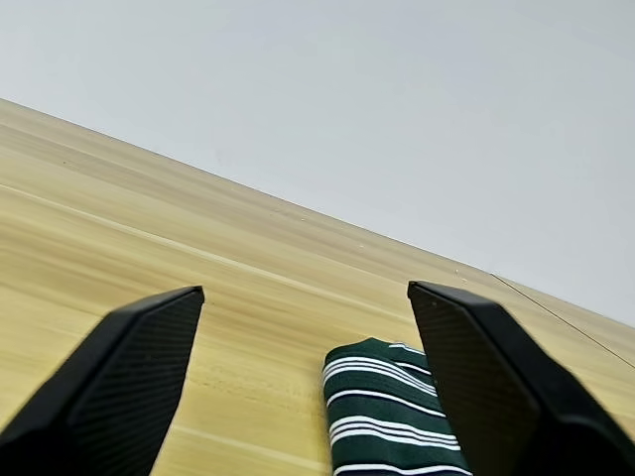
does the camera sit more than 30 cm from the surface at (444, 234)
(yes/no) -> yes
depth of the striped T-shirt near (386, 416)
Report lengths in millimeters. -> The striped T-shirt near (386, 416) sits about 169 mm away.
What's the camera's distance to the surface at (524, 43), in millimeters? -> Its depth is about 460 mm.
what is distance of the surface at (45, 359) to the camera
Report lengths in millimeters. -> Close to 149 mm.
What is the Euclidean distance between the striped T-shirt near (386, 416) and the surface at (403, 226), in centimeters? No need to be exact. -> Best guess: 47 cm.
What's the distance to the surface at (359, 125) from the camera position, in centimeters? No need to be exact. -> Depth: 52 cm.
